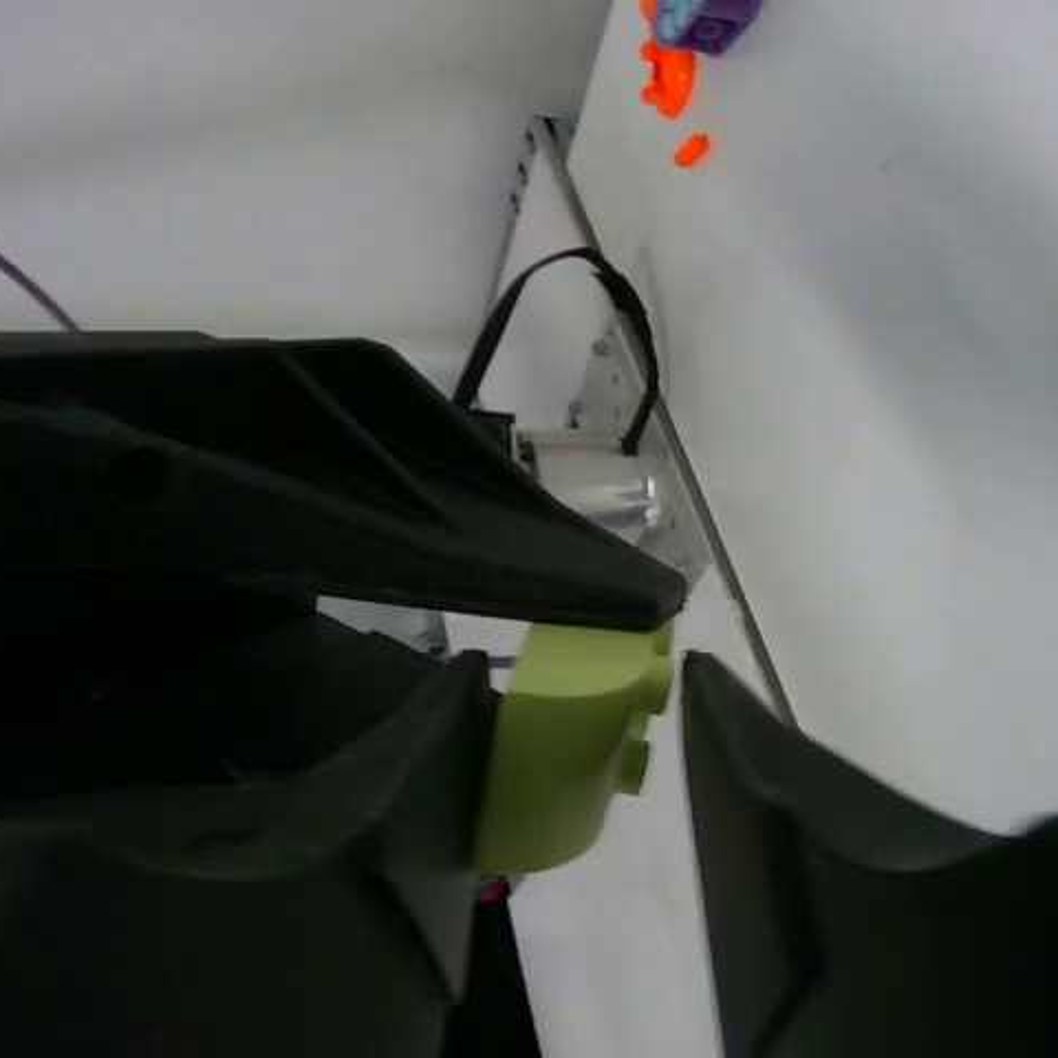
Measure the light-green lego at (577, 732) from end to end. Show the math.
Actual size: about 3.5 cm
Edge pixels: (549, 867), (599, 632)
Size in pixels = sqrt((599 - 549)^2 + (867 - 632)^2) = 240 px
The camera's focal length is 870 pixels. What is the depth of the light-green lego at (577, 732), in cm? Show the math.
Distance = focal length * actual size / size in pixels = 870 * 3.5 / 240 = 12.7 cm
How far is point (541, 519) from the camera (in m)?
0.149
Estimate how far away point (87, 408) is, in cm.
11.1
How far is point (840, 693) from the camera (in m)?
0.402
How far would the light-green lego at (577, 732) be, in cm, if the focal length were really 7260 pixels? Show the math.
Distance = focal length * actual size / size in pixels = 7260 * 3.5 / 240 = 105.9 cm
